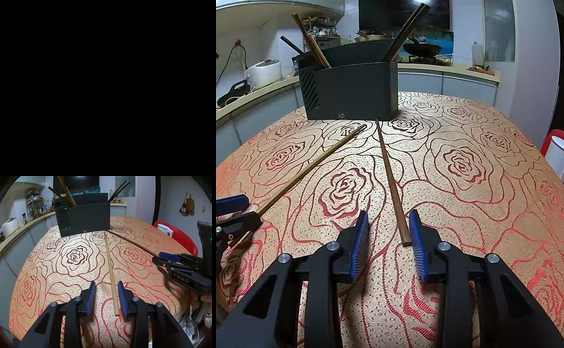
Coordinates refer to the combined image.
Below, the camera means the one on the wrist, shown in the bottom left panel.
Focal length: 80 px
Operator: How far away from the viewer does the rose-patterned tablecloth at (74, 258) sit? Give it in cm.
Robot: 18.4 cm.
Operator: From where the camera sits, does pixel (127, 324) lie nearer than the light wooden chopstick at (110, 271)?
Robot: Yes.
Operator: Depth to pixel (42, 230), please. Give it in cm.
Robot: 77.0 cm.
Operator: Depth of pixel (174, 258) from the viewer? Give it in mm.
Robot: 140 mm.
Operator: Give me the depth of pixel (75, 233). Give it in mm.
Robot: 294 mm.
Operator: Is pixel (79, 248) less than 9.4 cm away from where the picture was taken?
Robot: No.
